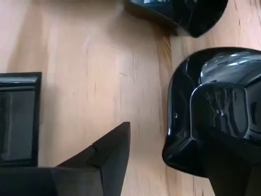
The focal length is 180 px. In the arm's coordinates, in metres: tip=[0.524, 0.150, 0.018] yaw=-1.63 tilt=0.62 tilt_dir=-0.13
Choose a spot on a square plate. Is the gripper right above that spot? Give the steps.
Square plate: at (4, 120)
Spot straight below the gripper: (166, 127)
Error right in the picture ~ -0.101 m
Error up in the picture ~ 0.004 m
Picture right, in the arm's axes = (cos(yaw), sin(yaw)) = (cos(-1.63), sin(-1.63)) = (-0.059, -0.998)
Picture up, in the arm's axes = (-sin(yaw), cos(yaw)) = (0.998, -0.059)
Move = error right * picture right + error up * picture up = -0.101 * (-0.059, -0.998) + 0.004 * (0.998, -0.059) = (0.010, 0.101) m
Goal = tip + move = (0.524, 0.150) + (0.010, 0.101) = (0.534, 0.251) m
Distance to move = sqrt(0.010**2 + 0.101**2) = 0.101 m
Lined up (within 0.02 m)? 0.101 >= 0.02, so no
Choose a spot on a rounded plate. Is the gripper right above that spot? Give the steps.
Rounded plate: at (244, 71)
Spot straight below the gripper: (166, 127)
Error right in the picture ~ 0.050 m
Error up in the picture ~ 0.035 m
Picture right, in the arm's axes = (cos(yaw), sin(yaw)) = (cos(-1.63), sin(-1.63)) = (-0.059, -0.998)
Picture up, in the arm's axes = (-sin(yaw), cos(yaw)) = (0.998, -0.059)
Move = error right * picture right + error up * picture up = 0.050 * (-0.059, -0.998) + 0.035 * (0.998, -0.059) = (0.032, -0.052) m
Goal = tip + move = (0.524, 0.150) + (0.032, -0.052) = (0.556, 0.098) m
Distance to move = sqrt(0.032**2 + (-0.052)**2) = 0.061 m
Lined up (within 0.02 m)? 0.061 >= 0.02, so no
